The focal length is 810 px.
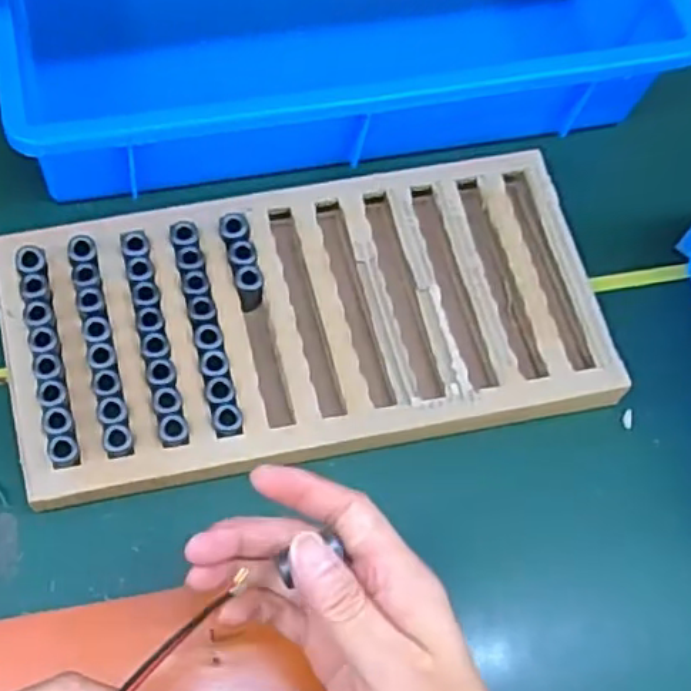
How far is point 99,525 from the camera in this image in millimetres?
448

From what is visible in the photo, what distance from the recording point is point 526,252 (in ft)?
1.810

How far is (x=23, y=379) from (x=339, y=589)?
0.241m

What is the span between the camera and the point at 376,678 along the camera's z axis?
1.032 ft

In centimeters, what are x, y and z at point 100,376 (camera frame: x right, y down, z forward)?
(-14.2, 1.9, 45.8)

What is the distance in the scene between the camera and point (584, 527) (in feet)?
1.634

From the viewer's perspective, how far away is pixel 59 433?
0.439 m

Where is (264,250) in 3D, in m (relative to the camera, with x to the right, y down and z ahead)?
(-0.053, -0.056, 0.518)

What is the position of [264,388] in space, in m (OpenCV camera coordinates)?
(-0.049, 0.027, 0.482)

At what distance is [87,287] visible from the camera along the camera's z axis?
1.597 ft

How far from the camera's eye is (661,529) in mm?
506

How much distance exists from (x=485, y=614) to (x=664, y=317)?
0.767ft

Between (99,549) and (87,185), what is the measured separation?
0.776 feet

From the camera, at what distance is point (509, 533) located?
48.8 cm

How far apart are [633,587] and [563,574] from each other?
0.135ft

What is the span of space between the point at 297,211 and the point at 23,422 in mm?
219

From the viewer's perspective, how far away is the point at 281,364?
48.8 centimetres

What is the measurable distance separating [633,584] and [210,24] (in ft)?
1.647
